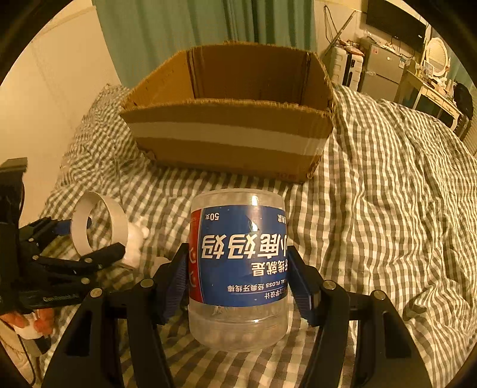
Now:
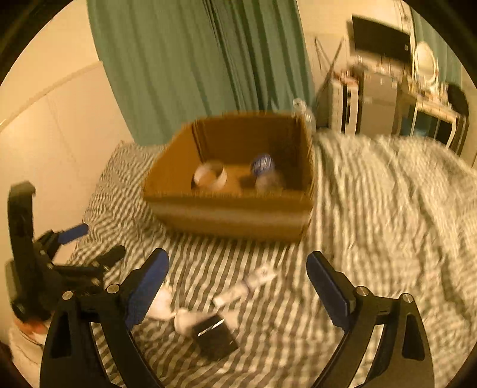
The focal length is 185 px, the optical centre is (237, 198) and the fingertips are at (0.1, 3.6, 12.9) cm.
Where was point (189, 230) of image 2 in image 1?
[174, 163]
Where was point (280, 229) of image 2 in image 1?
[287, 157]
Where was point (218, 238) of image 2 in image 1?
[209, 172]
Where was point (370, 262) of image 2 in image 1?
[380, 216]
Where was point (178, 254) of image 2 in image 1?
[159, 191]
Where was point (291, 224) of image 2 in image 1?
[301, 152]
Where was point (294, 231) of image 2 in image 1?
[303, 162]
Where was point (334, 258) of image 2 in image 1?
[346, 202]
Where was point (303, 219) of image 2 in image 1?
[316, 146]
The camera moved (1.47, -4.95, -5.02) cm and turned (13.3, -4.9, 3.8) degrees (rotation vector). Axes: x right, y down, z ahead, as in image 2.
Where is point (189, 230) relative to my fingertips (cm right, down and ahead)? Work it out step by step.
In image 1: (174, 163)
Lens distortion: too large to triangulate
Depth by eye ≈ 33.9 cm
Right of the camera ≈ -9.1 cm
Down from the camera ≈ 6.2 cm
From the fingertips = (right, down, depth) - fingertips = (-9.1, 6.2, 33.9) - (0.1, 3.6, 12.9) = (-9.2, 2.6, 21.0) cm
Is that point where the fingertips would close? no
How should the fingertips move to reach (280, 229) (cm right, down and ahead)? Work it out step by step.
In image 1: (287, 157)
Lens distortion: small
With the camera's turn undone = (287, 157) rotated by (-13.3, 4.9, -3.8) degrees = (301, 196)
Parallax in y = 196 - 229 = -33 px
Pixels from centre = 196 - 198 = -2 px
Depth = (focal length · move down - pixels from centre · move ahead) / parallax = (185 · (-4.95) - (-2) · (-5.02)) / (-33) = (-915.75 - 10.04) / (-33) = -925.79 / (-33) = 28.1 cm
Right of the camera ≈ 6.8 cm
Down from the camera ≈ 4.8 cm
From the fingertips = (right, down, depth) - fingertips = (6.8, 4.8, 28.1) - (0.1, 3.6, 12.9) = (6.7, 1.2, 15.2) cm
Is that point where the fingertips would close? no
